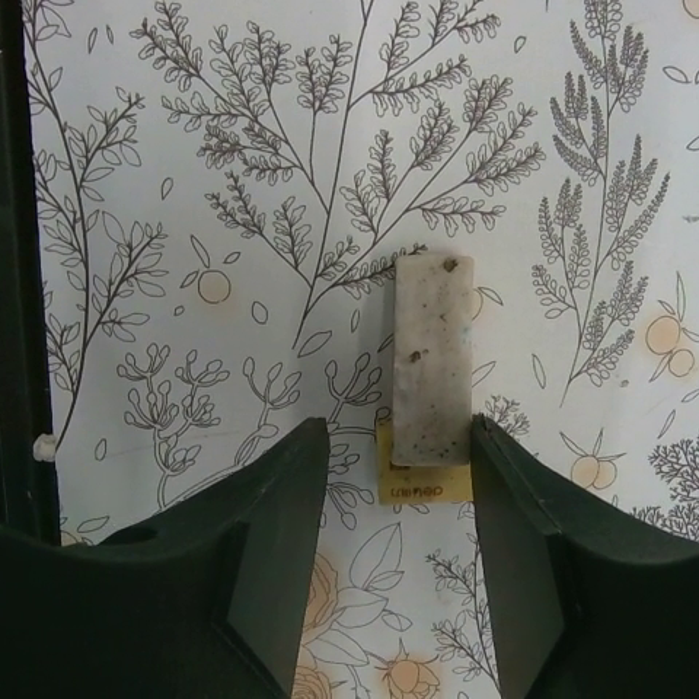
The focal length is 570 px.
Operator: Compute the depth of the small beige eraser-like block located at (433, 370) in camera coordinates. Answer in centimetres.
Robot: About 14.6 centimetres from the camera.
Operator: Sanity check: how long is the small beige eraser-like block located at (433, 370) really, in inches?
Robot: My estimate is 2.1 inches.
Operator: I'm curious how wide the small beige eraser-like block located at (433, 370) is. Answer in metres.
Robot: Best guess: 0.019 metres.
